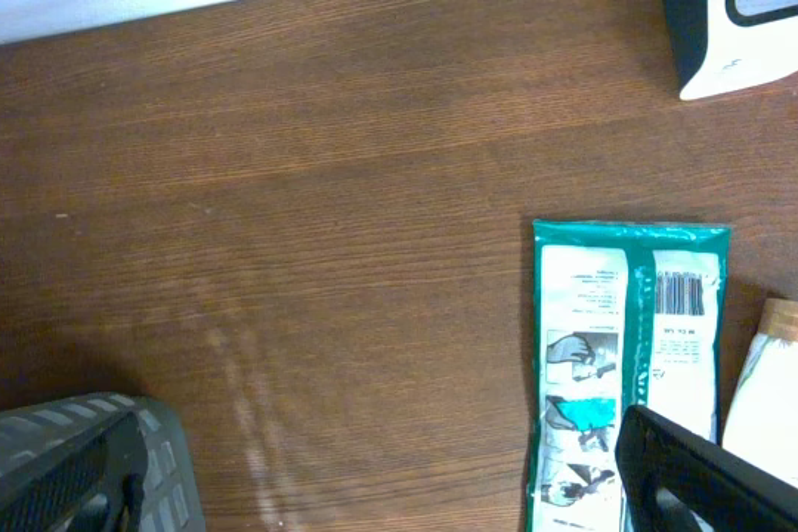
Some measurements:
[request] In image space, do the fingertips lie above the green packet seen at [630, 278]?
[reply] No.
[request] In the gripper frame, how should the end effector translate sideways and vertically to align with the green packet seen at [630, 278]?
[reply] You'd move 7.0 in to the right and 3.4 in down.
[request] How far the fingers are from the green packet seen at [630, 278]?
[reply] Close to 12.2 in.
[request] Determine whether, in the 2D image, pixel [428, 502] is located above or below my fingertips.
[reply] In the 2D image, pixel [428, 502] is below the fingertips.
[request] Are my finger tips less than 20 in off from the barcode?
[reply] Yes
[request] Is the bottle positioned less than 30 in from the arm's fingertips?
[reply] Yes
